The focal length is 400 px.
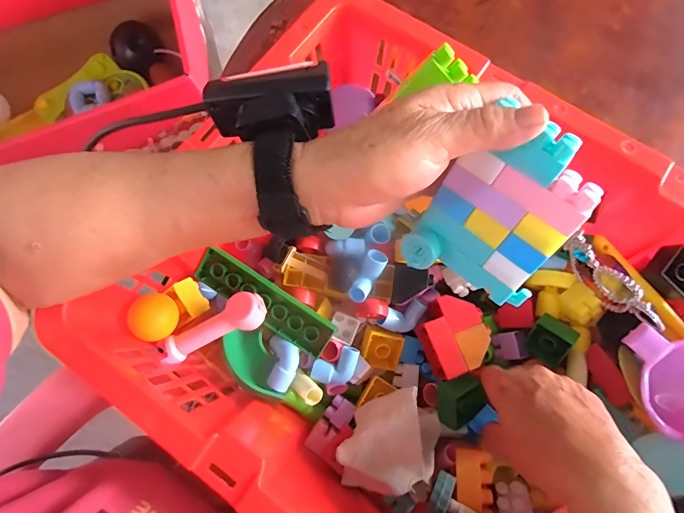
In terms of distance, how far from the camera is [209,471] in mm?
232

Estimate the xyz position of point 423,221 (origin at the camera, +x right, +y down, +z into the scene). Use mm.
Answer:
(51, -22, 249)

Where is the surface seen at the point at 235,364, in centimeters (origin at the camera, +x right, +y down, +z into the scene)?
(-8.5, 8.6, 31.6)

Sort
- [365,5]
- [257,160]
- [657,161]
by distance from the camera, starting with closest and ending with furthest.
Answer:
[257,160]
[657,161]
[365,5]

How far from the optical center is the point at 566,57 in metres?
0.507

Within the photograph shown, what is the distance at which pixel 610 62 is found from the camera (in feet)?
1.640

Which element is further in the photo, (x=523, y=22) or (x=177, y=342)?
(x=523, y=22)

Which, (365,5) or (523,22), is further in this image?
(523,22)

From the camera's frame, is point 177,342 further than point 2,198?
Yes

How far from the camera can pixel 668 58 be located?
19.99 inches

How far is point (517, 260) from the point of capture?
0.741ft

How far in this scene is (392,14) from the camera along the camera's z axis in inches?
12.75

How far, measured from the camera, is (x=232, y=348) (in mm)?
321

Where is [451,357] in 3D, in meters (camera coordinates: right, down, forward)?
(0.090, 0.083, 0.326)

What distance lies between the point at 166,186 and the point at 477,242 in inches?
7.00

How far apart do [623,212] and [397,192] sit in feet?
0.762

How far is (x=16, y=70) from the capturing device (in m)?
0.613

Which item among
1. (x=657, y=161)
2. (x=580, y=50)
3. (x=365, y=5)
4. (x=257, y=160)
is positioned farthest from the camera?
(x=580, y=50)

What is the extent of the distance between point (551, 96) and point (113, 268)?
1.078ft

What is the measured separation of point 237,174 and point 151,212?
0.051m

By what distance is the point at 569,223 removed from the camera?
20.1cm

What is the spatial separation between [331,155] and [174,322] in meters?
0.199

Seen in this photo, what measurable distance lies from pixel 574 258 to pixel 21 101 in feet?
2.694
